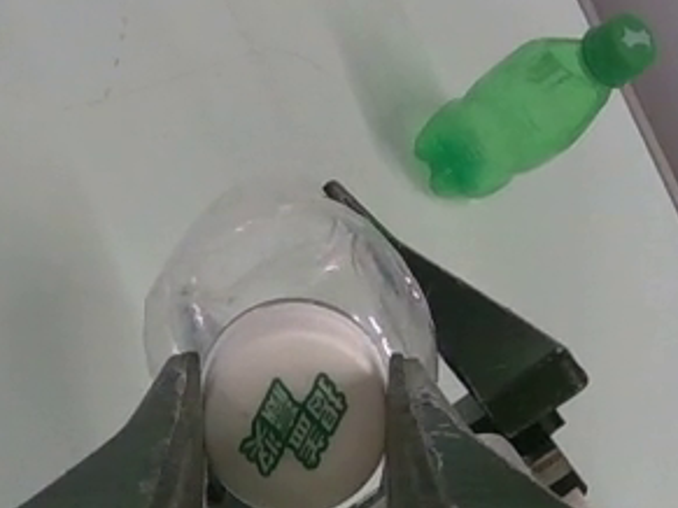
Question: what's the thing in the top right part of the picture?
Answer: a green plastic bottle

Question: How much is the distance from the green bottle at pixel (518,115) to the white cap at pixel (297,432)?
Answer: ~0.376 metres

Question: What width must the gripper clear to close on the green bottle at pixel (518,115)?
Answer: ~0.060 metres

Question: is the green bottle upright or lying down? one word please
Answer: lying

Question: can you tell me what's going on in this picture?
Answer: a gripper's fingers are around the white cap of a clear bottle, with a green bottle lying on a white surface nearby and a black device beside the gripper.

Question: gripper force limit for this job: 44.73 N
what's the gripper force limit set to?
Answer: the gripper force limit is 44.73 N.

